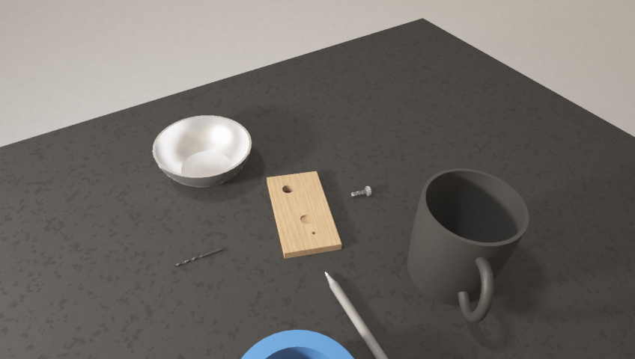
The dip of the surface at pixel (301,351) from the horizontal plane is 90 deg.
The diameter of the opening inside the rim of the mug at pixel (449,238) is 89 millimeters.
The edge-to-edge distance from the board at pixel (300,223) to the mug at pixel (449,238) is 71 millimeters.
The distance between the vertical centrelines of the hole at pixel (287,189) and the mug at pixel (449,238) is 202 millimeters.
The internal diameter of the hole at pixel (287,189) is 13 millimeters.
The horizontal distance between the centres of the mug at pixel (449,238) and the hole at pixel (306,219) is 162 millimeters.
